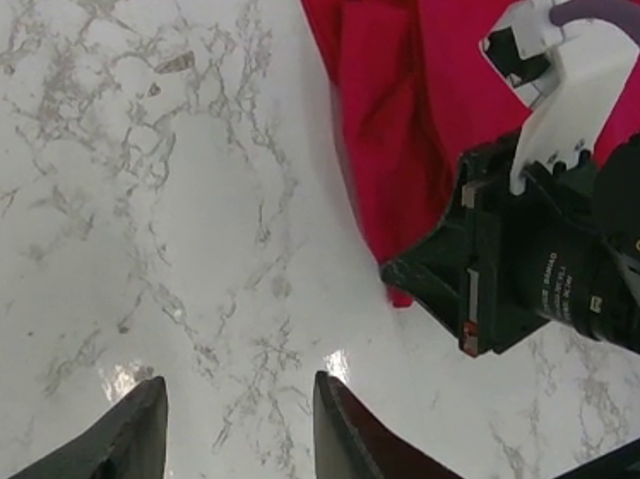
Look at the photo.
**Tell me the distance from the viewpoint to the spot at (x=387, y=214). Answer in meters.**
The depth is 0.420 m.

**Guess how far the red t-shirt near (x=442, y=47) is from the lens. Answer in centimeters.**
That's 46.2 cm.

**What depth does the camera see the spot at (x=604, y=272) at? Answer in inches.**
11.1 in, roughly.

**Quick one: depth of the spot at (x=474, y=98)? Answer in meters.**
About 0.467 m from the camera.

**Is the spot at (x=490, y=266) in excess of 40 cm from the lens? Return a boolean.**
False

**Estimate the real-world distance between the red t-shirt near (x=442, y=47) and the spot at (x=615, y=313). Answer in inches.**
That's roughly 9.5 in.

